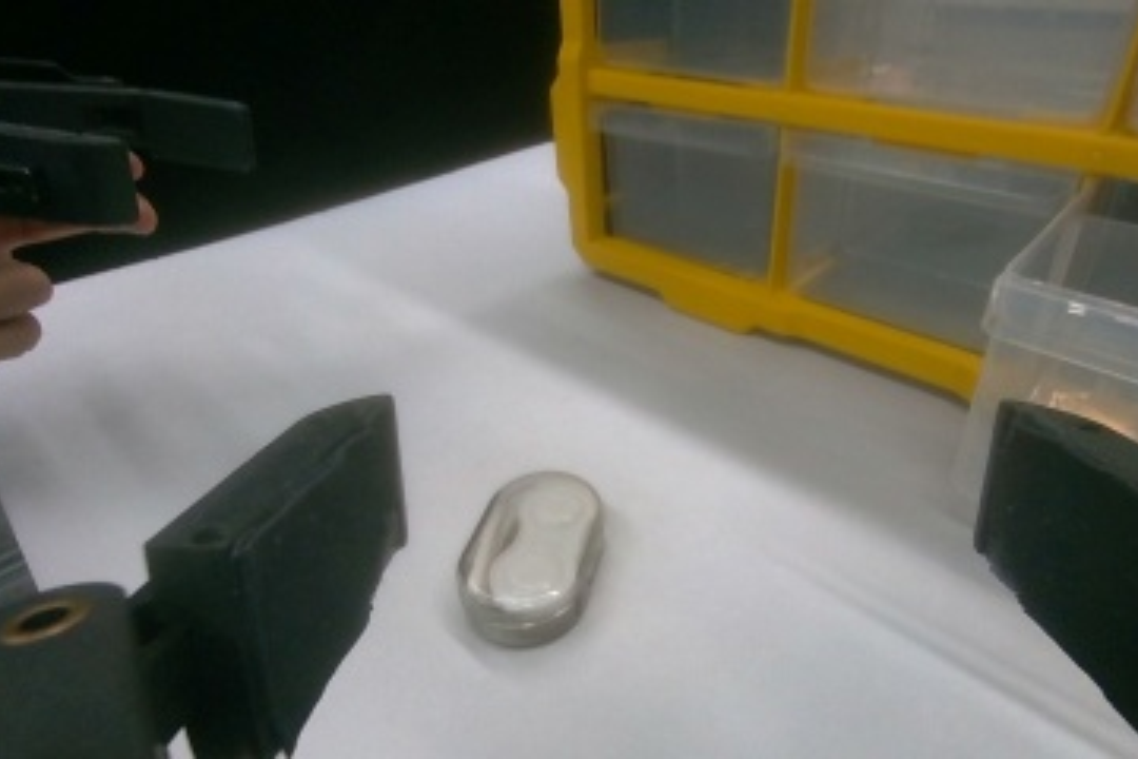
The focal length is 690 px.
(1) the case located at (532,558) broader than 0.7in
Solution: Yes
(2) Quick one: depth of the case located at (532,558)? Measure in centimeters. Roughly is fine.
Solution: Depth: 22cm.
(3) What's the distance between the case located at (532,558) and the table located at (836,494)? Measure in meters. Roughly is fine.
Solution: About 0.12m apart.
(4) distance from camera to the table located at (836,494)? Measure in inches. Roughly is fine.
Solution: Depth: 10in.
